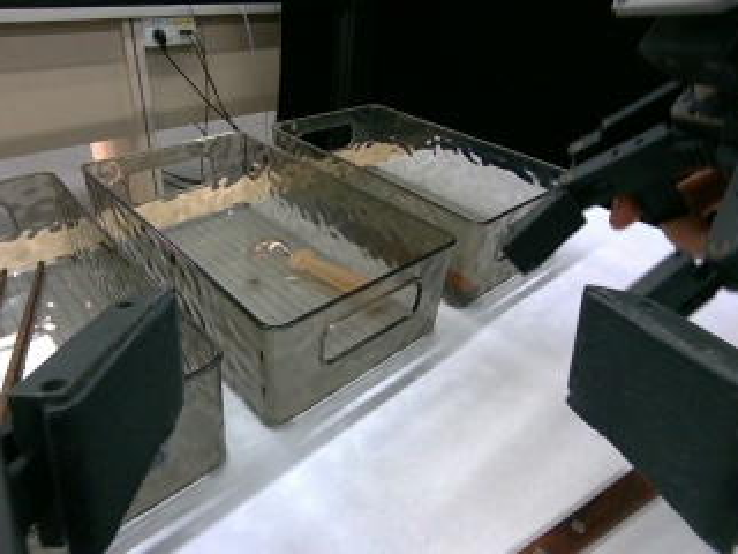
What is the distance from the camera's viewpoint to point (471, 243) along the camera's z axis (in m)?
0.364

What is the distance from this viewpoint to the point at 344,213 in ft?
1.331

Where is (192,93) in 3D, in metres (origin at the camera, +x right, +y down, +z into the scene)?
(-0.554, -0.575, 1.534)

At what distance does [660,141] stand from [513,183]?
0.277 m

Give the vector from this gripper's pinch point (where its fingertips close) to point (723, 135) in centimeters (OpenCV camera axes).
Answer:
(13.3, -6.2, 8.5)

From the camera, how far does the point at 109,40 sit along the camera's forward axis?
1.311m

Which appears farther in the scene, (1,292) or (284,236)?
(284,236)

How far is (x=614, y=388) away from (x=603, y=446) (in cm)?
24.1

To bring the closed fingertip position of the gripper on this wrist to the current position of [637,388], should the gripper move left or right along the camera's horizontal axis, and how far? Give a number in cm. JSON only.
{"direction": "right", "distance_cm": 4.2}

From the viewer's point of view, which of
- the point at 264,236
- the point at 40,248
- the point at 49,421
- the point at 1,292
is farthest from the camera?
the point at 264,236

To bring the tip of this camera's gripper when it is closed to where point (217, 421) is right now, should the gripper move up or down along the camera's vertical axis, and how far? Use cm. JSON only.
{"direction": "down", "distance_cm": 6.3}

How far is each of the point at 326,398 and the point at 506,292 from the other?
0.193 meters

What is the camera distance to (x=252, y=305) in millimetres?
373

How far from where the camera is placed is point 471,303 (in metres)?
0.406

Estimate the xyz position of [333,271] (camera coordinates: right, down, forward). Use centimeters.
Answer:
(-3.0, -0.5, 41.4)

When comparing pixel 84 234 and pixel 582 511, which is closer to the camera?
pixel 582 511

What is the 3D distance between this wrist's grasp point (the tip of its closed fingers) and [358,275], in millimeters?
302

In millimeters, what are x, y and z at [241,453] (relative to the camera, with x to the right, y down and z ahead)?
(-70, 96, 269)

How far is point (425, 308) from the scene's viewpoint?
344 millimetres

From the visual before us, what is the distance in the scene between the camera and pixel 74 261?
15.51 inches

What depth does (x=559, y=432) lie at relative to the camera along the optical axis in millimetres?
304

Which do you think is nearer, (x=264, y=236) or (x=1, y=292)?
(x=1, y=292)

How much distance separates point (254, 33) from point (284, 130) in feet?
4.122

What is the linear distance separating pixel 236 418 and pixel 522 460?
16.4 centimetres

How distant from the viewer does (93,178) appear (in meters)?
0.365

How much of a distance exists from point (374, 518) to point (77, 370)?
21.5 cm

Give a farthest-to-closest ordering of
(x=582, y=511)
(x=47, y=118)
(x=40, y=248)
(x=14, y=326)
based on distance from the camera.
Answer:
1. (x=47, y=118)
2. (x=40, y=248)
3. (x=14, y=326)
4. (x=582, y=511)
